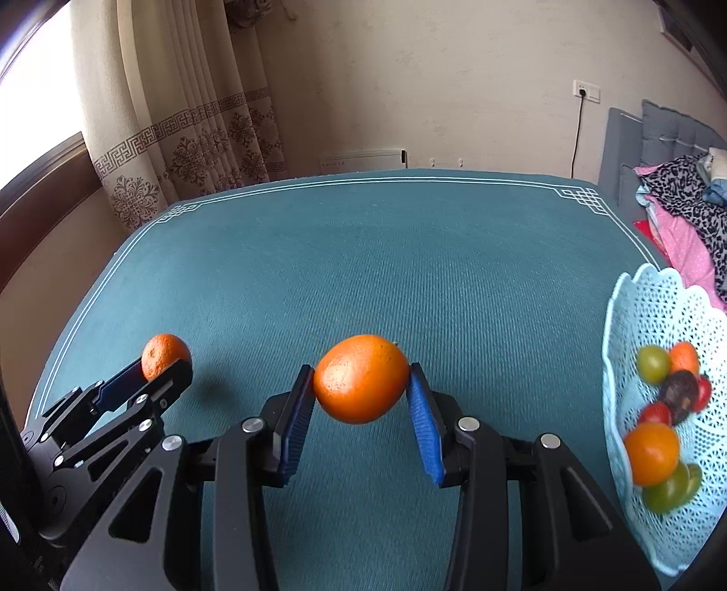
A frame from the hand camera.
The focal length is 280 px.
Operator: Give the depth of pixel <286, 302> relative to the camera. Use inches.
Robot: 8.6 inches
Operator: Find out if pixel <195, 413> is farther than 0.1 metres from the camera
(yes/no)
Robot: Yes
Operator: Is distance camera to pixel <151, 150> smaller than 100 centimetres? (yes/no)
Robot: Yes
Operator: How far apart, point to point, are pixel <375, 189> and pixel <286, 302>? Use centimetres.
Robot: 20.0 centimetres
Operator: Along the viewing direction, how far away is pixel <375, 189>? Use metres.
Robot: 0.336 metres
